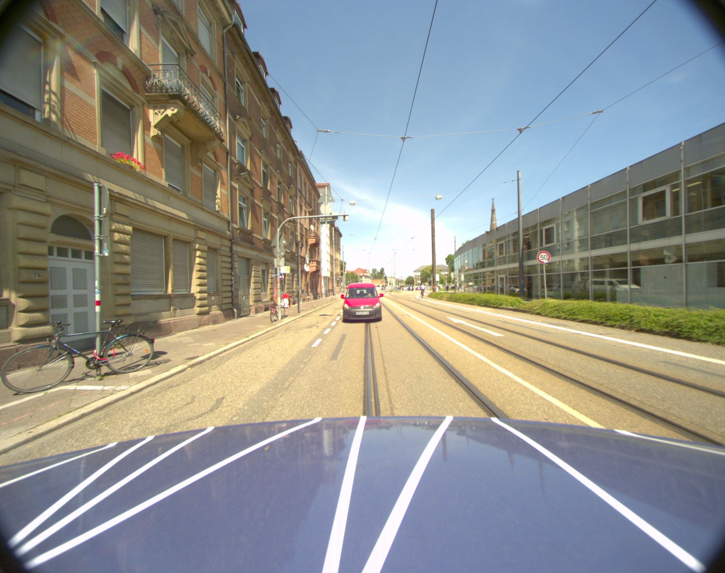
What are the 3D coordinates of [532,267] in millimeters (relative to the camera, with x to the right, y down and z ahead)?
(14159, -1807, 21331)

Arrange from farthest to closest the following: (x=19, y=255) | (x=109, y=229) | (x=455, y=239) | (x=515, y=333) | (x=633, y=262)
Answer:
(x=455, y=239) > (x=633, y=262) > (x=515, y=333) > (x=109, y=229) > (x=19, y=255)

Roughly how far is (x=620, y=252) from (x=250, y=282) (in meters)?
20.1

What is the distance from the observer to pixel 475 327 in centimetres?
980

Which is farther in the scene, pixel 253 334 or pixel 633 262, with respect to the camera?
pixel 633 262

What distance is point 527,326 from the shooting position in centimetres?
982

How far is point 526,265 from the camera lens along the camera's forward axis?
2083cm

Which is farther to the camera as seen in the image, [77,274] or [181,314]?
[181,314]

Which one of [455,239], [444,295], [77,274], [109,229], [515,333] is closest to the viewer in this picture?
[77,274]

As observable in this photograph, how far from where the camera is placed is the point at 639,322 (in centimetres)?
769

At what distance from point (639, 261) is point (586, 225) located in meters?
3.31

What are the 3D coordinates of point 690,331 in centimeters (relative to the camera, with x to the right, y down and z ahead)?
(821, 105, 640)

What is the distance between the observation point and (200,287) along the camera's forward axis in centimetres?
1020

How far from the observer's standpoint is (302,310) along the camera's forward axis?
19183 millimetres

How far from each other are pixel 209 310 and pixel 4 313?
6185 mm

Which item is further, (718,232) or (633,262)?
(633,262)

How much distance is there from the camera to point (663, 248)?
36.7 feet

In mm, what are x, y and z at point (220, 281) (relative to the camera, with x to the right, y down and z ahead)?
(-6615, -378, 11727)

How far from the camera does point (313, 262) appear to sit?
3282cm

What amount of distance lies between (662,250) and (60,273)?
2174 centimetres

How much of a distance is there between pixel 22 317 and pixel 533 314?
1652 centimetres

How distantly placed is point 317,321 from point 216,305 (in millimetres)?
4698

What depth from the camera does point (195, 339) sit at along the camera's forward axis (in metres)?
8.52
